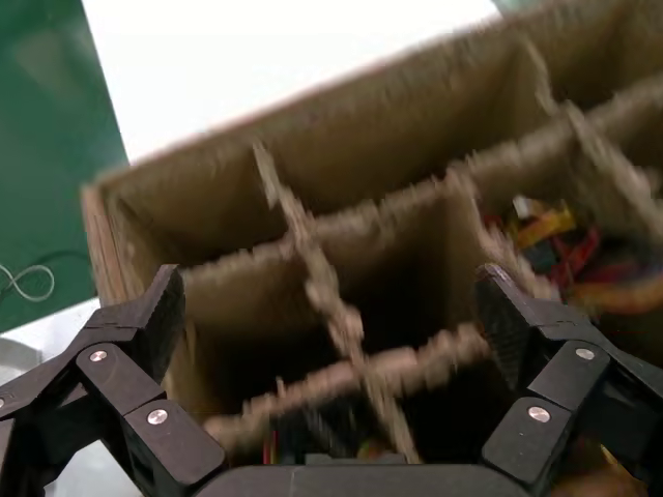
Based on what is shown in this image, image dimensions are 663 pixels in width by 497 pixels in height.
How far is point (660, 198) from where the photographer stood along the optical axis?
0.362 metres

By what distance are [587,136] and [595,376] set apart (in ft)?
0.757

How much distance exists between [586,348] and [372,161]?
262mm

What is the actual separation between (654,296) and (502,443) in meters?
0.189

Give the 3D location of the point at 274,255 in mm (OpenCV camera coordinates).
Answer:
(-34, 4, 265)

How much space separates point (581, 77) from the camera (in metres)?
0.369

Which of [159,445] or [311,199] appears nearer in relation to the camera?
[159,445]

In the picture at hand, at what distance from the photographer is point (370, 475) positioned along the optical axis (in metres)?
0.067

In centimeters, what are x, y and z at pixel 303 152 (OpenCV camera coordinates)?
(-2.0, -6.6, 31.1)

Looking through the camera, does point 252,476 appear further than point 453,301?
No

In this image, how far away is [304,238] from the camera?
259 millimetres

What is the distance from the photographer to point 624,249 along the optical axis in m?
0.235

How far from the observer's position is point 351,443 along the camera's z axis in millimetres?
269

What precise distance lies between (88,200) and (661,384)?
0.892 ft

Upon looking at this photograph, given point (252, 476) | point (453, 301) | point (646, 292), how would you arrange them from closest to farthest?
1. point (252, 476)
2. point (646, 292)
3. point (453, 301)

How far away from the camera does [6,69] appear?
1618 millimetres

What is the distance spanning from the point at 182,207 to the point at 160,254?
3.6 cm

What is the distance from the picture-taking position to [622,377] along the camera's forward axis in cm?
10.1

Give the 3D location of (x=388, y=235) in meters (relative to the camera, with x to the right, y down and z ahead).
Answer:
(0.035, -0.008, 0.285)

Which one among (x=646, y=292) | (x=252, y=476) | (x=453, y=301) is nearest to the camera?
(x=252, y=476)

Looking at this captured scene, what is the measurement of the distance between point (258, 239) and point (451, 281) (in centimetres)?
14.9

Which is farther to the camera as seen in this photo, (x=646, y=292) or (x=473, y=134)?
(x=473, y=134)

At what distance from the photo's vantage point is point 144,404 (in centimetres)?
8.3
